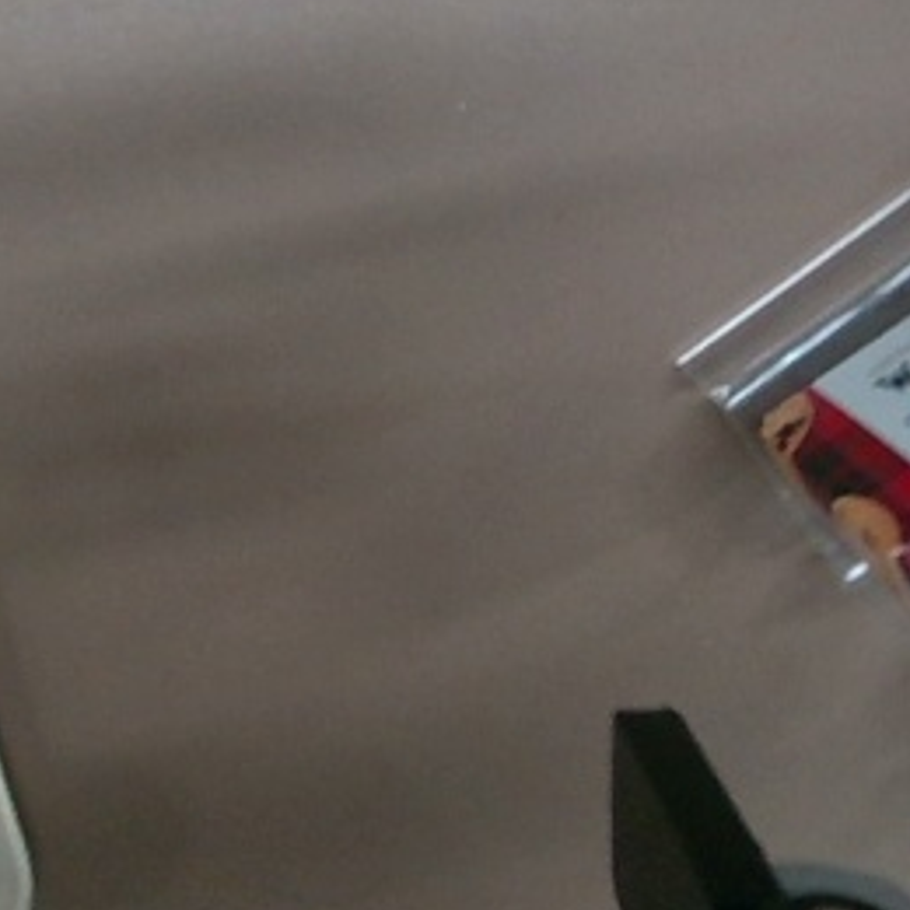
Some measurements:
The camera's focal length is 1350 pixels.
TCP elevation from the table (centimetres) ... 24.9
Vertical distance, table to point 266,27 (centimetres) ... 0.0
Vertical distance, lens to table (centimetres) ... 38.9
